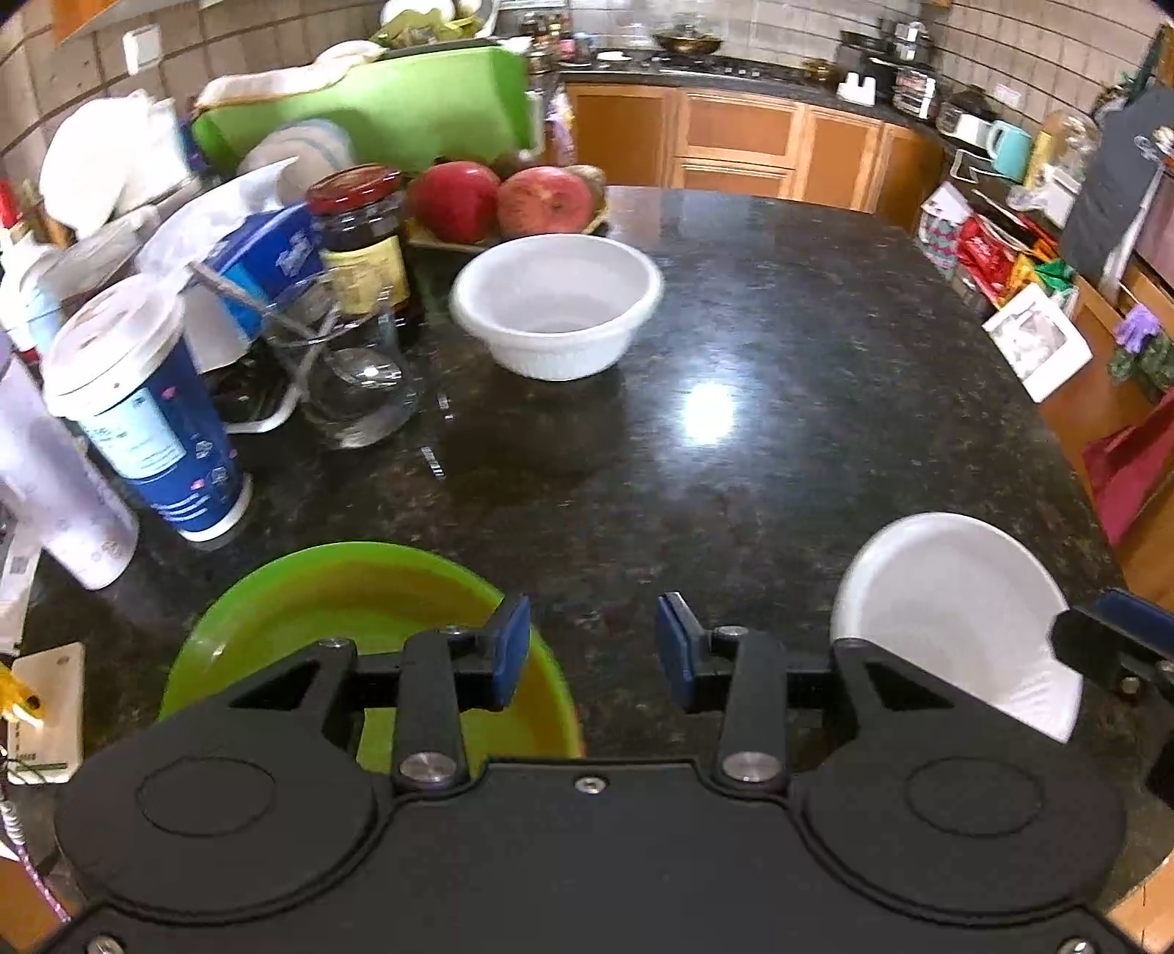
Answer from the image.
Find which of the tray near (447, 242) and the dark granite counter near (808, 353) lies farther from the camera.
the tray
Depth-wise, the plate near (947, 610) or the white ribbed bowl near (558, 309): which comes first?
the plate
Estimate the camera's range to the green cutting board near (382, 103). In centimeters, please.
45.4 cm
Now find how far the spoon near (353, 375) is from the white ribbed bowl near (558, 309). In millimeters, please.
150 mm
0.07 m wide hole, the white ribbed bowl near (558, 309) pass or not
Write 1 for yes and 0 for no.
0
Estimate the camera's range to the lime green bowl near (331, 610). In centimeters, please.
23.1 cm
